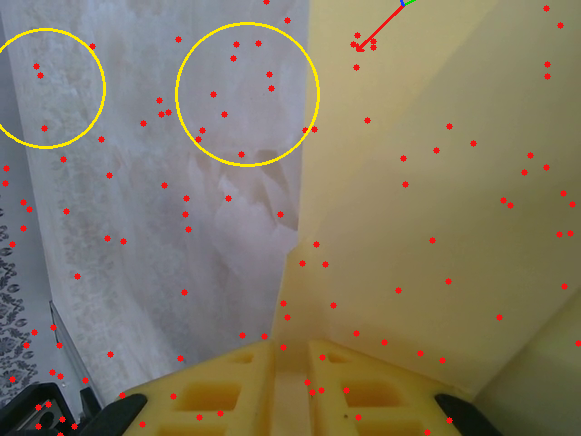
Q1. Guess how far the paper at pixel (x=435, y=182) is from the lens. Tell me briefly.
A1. Somewhere near 2.4 in.

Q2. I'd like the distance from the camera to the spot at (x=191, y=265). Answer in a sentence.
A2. Its depth is about 5.7 in.

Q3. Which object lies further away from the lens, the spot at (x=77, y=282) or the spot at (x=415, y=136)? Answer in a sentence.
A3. I'd go with the spot at (x=77, y=282).

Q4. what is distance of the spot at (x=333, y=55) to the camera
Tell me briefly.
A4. Looks like 3.0 in.

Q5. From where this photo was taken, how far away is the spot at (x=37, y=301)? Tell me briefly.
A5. 20.8 in or so.

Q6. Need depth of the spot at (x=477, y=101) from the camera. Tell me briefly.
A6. Around 2.2 in.

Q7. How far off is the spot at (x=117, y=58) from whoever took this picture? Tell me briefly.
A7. About 6.5 in from the camera.

